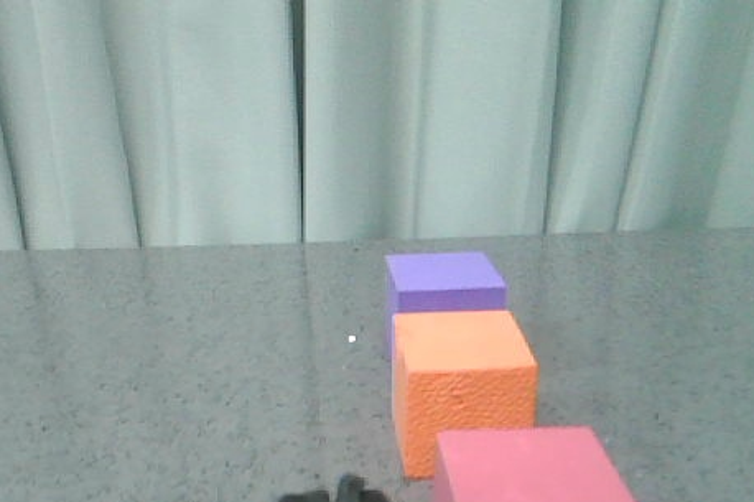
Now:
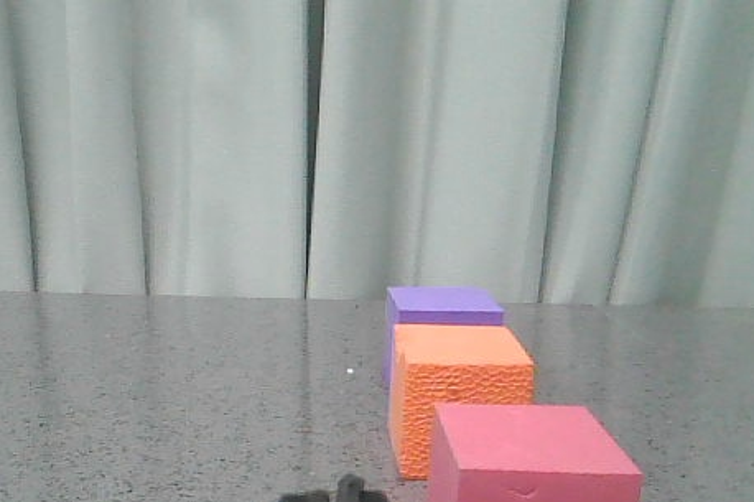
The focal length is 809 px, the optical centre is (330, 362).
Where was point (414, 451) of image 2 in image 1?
[418, 454]
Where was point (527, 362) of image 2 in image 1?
[530, 363]
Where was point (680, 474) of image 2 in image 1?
[686, 456]
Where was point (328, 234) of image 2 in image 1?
[323, 177]
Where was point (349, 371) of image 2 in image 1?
[351, 339]
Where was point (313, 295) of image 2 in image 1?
[310, 237]
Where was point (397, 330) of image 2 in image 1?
[397, 321]
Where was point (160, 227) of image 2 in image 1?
[147, 177]
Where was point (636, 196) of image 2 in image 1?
[645, 119]
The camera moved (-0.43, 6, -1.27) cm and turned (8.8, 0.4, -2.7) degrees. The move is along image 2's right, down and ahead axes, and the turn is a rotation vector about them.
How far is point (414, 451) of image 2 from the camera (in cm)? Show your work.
Match in image 1: (418, 454)
Lens distortion: small
Corrected for the turn = (418, 454) rotated by (-8.8, -0.4, 2.7) degrees = (407, 587)
Parallax in y = 587 - 451 = 136 px
Pixels from centre = 587 - 362 = 225 px
Depth = (focal length · move down - pixels from centre · move ahead) / parallax = (809 · 6 - 225 · (-1.27)) / 136 = (4854 - (-285.75)) / 136 = 5139.75 / 136 = 37.8 cm
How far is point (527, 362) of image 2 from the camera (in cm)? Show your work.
Match in image 1: (530, 363)
Lens distortion: small
Corrected for the turn = (530, 363) rotated by (-8.8, -0.4, 2.7) degrees = (523, 498)
Parallax in y = 498 - 362 = 136 px
Pixels from centre = 498 - 362 = 136 px
Depth = (focal length · move down - pixels from centre · move ahead) / parallax = (809 · 6 - 136 · (-1.27)) / 136 = (4854 - (-172.72)) / 136 = 5026.72 / 136 = 37.0 cm
